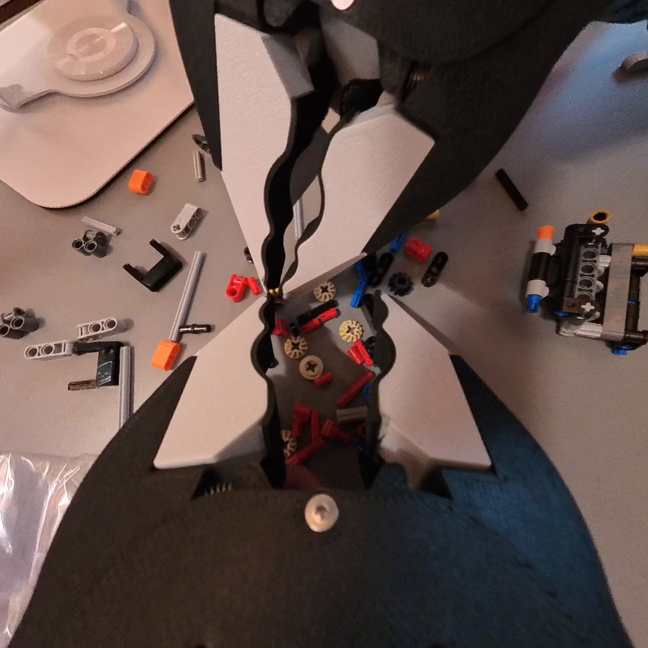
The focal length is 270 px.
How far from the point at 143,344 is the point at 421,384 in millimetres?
149

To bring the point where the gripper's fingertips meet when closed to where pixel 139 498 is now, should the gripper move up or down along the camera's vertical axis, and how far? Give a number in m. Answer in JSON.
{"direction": "down", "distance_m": 0.051}

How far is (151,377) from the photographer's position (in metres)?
0.148

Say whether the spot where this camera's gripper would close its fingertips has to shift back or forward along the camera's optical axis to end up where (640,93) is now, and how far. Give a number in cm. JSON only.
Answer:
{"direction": "forward", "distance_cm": 4.7}

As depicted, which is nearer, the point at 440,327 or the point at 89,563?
the point at 89,563

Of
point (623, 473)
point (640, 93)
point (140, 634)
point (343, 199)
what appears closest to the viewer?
point (140, 634)

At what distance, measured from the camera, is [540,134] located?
190 mm

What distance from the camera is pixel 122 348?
14.8cm

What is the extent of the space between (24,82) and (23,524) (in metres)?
0.282

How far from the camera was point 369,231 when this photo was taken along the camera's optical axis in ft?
0.302

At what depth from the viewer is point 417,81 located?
64mm

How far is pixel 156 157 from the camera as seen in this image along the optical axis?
0.610ft

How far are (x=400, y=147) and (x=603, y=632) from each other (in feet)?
0.325

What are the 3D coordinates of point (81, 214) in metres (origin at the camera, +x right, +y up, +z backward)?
(-0.156, 0.070, -0.175)

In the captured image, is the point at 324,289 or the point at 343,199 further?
the point at 324,289

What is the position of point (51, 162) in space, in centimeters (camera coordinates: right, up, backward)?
(-18.1, 10.7, -18.0)

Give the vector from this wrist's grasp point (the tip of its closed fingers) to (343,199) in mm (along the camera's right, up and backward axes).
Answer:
(6, 24, 65)

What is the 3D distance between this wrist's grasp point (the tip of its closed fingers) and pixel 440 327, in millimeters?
69

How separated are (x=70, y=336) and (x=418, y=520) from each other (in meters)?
0.195

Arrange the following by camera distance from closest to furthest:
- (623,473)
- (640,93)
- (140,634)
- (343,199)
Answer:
1. (140,634)
2. (343,199)
3. (623,473)
4. (640,93)

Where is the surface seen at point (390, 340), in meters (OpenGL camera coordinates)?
(0.024, -0.006, -0.098)

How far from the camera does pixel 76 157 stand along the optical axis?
0.596 feet

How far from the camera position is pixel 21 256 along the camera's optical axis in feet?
0.547

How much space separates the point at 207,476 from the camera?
60 millimetres

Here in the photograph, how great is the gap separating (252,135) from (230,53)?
0.060 ft

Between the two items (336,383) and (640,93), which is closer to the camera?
(336,383)

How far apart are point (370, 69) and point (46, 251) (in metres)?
0.207
